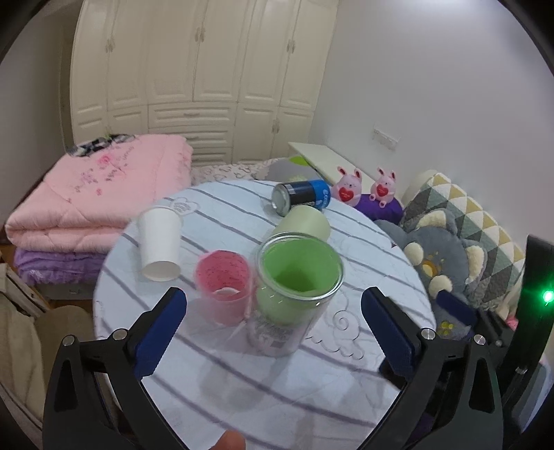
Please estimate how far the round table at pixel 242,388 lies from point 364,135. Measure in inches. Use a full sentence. The distance separating the round table at pixel 242,388 and point 364,135 is roughly 62.6 inches.
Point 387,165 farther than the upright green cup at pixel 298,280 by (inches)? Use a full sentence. Measured from the camera, point 387,165 sits behind the upright green cup at pixel 298,280 by 39.6 inches.
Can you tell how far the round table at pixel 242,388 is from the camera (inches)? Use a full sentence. Measured from the camera, the round table at pixel 242,388 is 6.7 inches away.
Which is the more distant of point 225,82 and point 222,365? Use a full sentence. Between point 222,365 and point 225,82, the one that lies farther from the camera is point 225,82.
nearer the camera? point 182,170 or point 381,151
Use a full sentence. Weighing point 182,170 against point 381,151 for camera distance, the nearer is point 182,170.
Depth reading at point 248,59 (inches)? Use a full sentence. Seen from the camera, point 248,59 lies at a depth of 52.9 inches.
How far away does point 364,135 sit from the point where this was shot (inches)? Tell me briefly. The range from the camera to point 364,135 is 52.5 inches.
